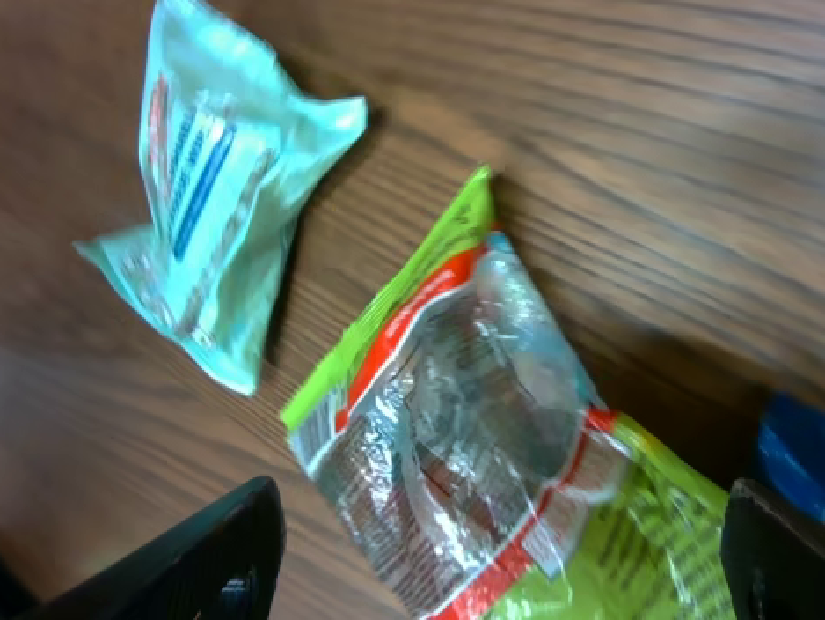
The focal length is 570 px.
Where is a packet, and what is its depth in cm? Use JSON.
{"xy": [241, 141], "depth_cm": 18.2}
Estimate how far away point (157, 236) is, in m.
0.206
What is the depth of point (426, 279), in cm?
16.4
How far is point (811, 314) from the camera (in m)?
0.157
